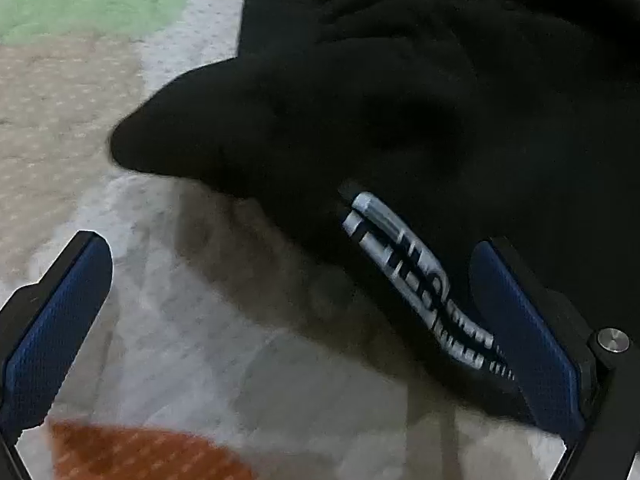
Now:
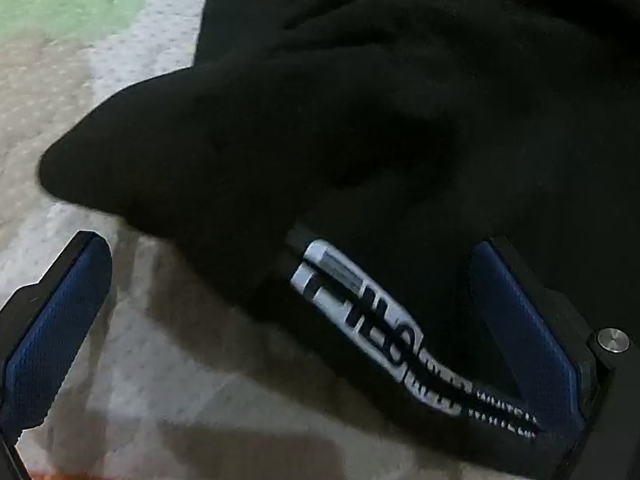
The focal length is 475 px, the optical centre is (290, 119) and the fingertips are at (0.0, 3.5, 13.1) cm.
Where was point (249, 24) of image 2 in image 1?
[284, 23]
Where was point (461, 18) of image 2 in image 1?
[472, 19]
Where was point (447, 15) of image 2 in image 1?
[461, 14]
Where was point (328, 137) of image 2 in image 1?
[361, 118]
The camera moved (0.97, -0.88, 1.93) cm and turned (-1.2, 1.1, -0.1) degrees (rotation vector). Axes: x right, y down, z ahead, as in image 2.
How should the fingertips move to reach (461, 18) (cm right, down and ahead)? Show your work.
Match in image 1: (472, 19)
Lens distortion: too large to triangulate
Depth ~ 16.2 cm
Right of the camera ~ 6.2 cm
Down from the camera ~ -3.7 cm
Offset = (right, down, depth) - fingertips = (6.2, -3.7, 16.2) - (0.0, 3.5, 13.1) = (6.2, -7.2, 3.1) cm
Would closing now pinch that exact spot? no
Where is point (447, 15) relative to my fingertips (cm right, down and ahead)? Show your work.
Match in image 1: (461, 14)
Lens distortion: too large to triangulate
Depth ~ 16.1 cm
Right of the camera ~ 5.6 cm
Down from the camera ~ -3.7 cm
Offset = (right, down, depth) - fingertips = (5.6, -3.7, 16.1) - (0.0, 3.5, 13.1) = (5.6, -7.2, 3.0) cm
Would closing now pinch that exact spot? no
